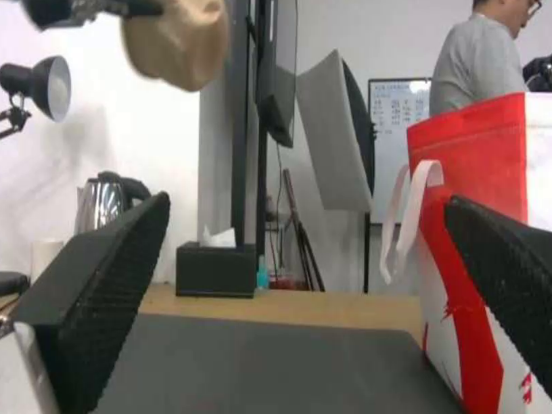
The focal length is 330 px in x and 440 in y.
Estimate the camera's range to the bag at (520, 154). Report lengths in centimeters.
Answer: 31.8 centimeters.
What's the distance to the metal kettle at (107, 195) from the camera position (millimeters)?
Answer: 856 millimeters.
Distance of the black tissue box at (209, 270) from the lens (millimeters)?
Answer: 847 millimeters.
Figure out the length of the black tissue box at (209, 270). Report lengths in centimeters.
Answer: 20.2 centimeters.
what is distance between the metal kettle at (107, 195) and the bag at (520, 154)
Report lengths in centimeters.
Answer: 86.6 centimeters.
